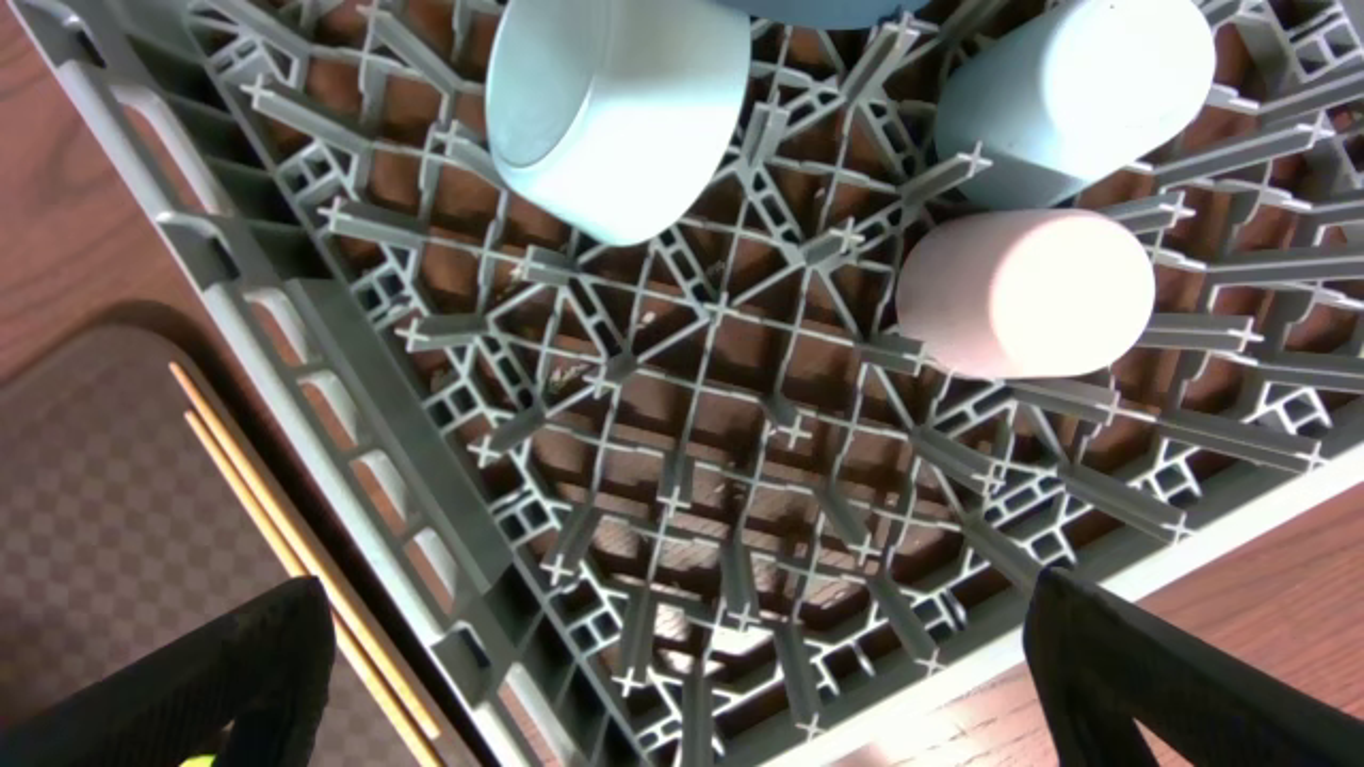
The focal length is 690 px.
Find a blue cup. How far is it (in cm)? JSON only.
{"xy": [1077, 86], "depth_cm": 23.3}
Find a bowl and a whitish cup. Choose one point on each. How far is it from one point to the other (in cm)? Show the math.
Bowl: at (619, 118), depth ≈ 22.9 cm
Whitish cup: at (1024, 297), depth ≈ 23.9 cm
Gap in the image plane ≈ 15.2 cm
Depth gap = 23.9 - 22.9 = 1.0 cm
Distance = √(gap in the image plane² + depth gap²) = √(15.2² + 1.0²) = 15.2 cm
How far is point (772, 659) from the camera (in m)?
0.36
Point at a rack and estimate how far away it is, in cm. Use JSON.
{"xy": [704, 512], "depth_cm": 35.6}
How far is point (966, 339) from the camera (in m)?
0.27
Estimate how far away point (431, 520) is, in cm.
30.1
